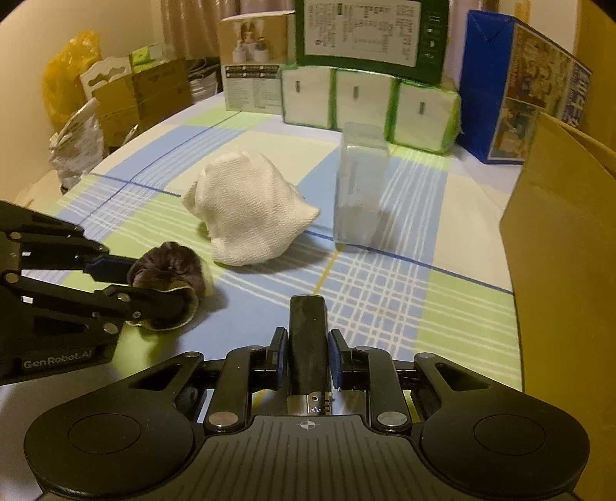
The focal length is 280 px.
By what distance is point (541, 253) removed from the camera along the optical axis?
0.510 feet

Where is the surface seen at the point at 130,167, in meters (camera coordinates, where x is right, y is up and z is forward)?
(-0.257, 0.145, 0.347)

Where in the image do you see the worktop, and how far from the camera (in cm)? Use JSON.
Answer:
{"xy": [385, 285], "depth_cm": 20.5}

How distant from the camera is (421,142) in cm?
34.7

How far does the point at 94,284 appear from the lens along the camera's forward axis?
0.668 ft

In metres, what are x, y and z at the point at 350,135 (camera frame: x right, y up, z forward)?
(0.030, 0.090, 0.183)

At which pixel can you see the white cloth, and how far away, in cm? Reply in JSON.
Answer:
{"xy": [246, 208], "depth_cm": 19.5}

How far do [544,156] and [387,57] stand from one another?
0.778 ft

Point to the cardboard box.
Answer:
(566,246)

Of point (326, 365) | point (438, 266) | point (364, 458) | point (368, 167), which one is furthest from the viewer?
point (438, 266)

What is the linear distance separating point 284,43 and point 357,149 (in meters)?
0.326

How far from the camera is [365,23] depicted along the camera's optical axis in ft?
0.857

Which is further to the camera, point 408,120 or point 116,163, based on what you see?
point 116,163

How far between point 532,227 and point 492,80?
0.815 ft

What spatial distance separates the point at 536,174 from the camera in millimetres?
169

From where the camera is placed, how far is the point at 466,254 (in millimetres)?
225

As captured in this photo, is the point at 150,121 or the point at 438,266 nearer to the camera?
the point at 438,266

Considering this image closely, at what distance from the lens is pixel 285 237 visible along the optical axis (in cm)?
20.0

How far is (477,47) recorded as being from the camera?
0.853 ft

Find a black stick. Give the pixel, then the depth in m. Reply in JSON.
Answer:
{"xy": [307, 339], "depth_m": 0.140}

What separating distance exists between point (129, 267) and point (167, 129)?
39.3cm
